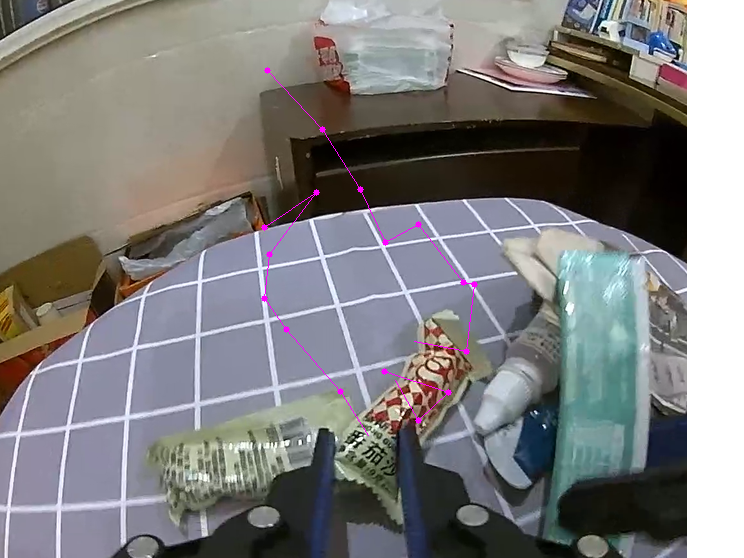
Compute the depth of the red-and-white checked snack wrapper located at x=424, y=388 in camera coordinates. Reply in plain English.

The depth of the red-and-white checked snack wrapper located at x=424, y=388 is 127 millimeters.

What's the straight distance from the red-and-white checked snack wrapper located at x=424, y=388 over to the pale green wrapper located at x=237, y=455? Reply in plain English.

Measured in 3D, the distance from the red-and-white checked snack wrapper located at x=424, y=388 to the pale green wrapper located at x=237, y=455 is 68 millimeters.

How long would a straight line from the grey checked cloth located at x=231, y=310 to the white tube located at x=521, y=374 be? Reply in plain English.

A string stretched from the grey checked cloth located at x=231, y=310 to the white tube located at x=521, y=374 would measure 132 millimeters.

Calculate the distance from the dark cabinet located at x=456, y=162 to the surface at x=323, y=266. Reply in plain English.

A string stretched from the dark cabinet located at x=456, y=162 to the surface at x=323, y=266 would measure 496 millimeters.

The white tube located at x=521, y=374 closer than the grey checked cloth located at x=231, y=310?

Yes.

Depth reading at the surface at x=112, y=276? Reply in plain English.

The surface at x=112, y=276 lies at roughly 857 millimeters from the camera.

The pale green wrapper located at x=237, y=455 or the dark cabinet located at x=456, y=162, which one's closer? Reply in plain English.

Weighing the dark cabinet located at x=456, y=162 against the pale green wrapper located at x=237, y=455 for camera distance, the nearer is the pale green wrapper.

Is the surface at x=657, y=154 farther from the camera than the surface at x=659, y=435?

Yes.

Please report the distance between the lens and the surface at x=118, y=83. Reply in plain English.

The surface at x=118, y=83 is at a depth of 720 millimeters.

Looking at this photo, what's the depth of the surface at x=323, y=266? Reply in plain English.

The z-distance from the camera to the surface at x=323, y=266 is 207 millimeters.

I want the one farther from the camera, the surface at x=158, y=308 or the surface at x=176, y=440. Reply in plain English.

In terms of distance to the camera, between the surface at x=158, y=308 and the surface at x=176, y=440 the larger belongs to the surface at x=158, y=308.

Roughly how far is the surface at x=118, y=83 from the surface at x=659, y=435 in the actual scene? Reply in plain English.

The distance separating the surface at x=118, y=83 and the surface at x=659, y=435 is roughly 1009 millimeters.

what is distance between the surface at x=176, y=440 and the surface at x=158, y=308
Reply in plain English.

The surface at x=176, y=440 and the surface at x=158, y=308 are 85 millimeters apart.

